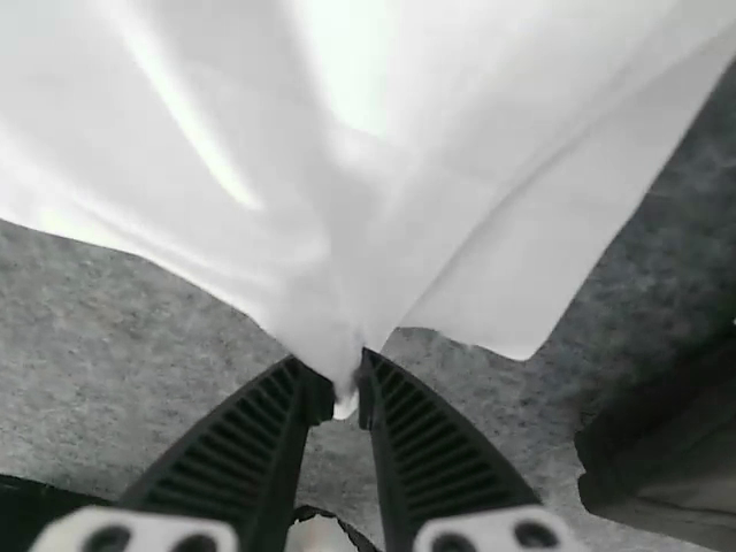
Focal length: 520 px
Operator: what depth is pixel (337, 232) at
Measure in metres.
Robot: 0.127 metres
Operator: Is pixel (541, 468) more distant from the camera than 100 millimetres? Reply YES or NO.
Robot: YES
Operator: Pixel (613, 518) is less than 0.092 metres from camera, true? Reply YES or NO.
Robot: NO
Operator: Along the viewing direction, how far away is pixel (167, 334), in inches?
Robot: 6.7 inches
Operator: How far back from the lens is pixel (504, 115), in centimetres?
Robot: 10.5 centimetres
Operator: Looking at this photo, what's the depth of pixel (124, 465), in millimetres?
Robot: 234 millimetres
